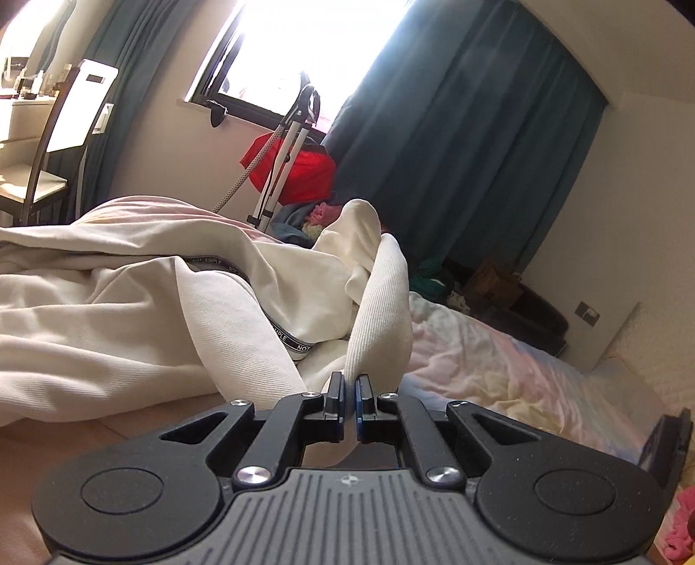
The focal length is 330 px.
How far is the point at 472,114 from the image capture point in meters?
1.515

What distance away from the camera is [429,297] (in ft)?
4.495

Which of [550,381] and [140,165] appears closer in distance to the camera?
[550,381]

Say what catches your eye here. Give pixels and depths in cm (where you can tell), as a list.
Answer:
- cream garment [130, 304]
- chair [52, 144]
- red bag [300, 170]: 127.1 cm
- white-legged stand [278, 173]

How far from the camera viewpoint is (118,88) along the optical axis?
3.500 feet

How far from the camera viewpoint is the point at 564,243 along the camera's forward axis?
178.9 centimetres

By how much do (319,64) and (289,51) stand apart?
196 millimetres

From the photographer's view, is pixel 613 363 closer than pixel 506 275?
Yes

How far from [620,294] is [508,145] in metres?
1.084

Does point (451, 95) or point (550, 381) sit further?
point (451, 95)

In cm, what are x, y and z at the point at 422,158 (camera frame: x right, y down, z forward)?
(39.4, -78.4, 160.8)

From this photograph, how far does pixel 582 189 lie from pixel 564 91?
0.701m

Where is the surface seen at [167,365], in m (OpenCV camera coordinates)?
(-0.170, 0.058, 0.263)

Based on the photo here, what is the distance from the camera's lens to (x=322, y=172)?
129.8 centimetres

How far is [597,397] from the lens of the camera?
0.905 metres

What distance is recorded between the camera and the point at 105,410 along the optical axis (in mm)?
182

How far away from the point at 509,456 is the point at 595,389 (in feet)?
4.281

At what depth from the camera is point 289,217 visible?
1501 millimetres
